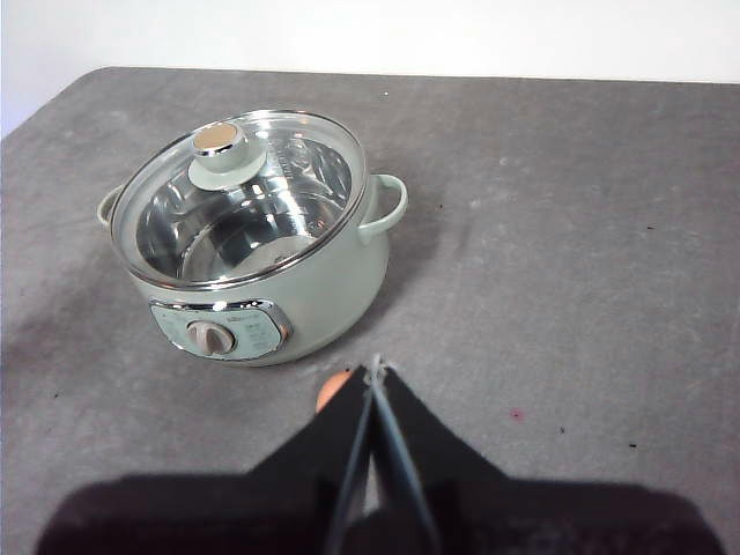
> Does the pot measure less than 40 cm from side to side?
Yes.
